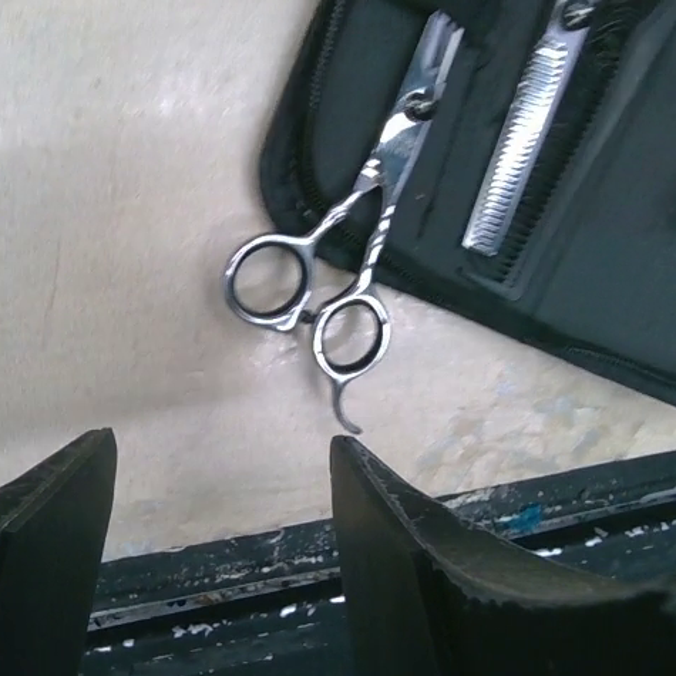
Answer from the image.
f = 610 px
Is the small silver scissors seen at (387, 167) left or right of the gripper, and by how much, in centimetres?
Right 4.7 centimetres
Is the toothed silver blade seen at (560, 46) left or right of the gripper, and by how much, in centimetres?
Right 9.8 centimetres
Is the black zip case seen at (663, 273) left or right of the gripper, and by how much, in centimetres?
Right 14.2 centimetres
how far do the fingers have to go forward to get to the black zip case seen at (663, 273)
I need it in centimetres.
6.8 centimetres
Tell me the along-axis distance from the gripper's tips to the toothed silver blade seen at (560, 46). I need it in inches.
4.0 inches
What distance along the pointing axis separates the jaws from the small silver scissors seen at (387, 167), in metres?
0.077 metres
